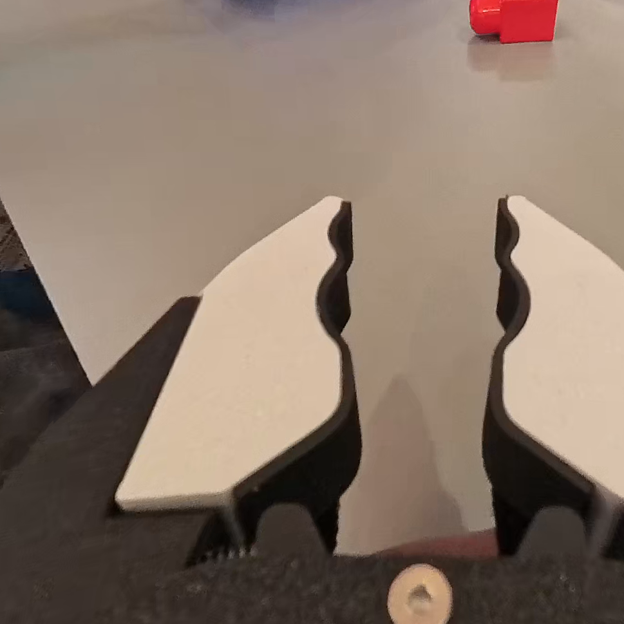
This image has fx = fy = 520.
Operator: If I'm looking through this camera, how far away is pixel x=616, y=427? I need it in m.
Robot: 0.065m.
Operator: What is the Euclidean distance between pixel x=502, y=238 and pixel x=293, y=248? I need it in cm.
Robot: 4.7cm.
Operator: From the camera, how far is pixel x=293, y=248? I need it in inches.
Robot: 4.2in.
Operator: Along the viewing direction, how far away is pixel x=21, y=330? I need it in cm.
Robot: 39.8cm.
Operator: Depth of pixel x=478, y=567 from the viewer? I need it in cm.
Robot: 5.3cm.
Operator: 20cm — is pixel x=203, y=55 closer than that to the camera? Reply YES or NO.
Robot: NO.
